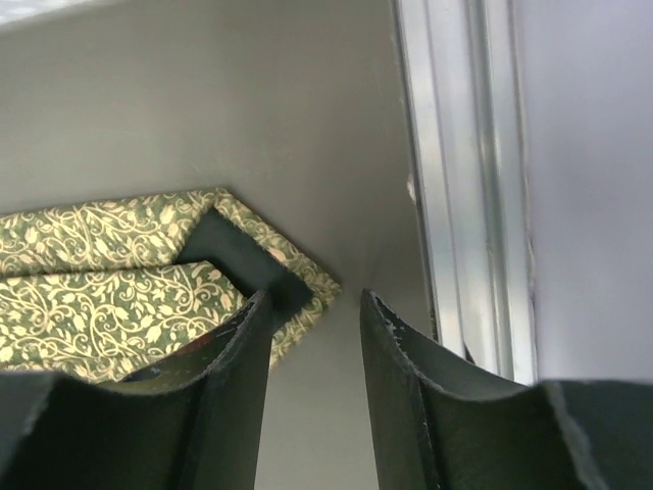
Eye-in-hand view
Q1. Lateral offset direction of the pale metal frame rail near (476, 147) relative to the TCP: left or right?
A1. Right.

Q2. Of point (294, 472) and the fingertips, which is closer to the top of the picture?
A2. The fingertips.

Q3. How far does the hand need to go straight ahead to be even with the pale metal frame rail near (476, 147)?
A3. 69 millimetres.

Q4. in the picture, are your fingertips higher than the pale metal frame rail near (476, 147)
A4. No.

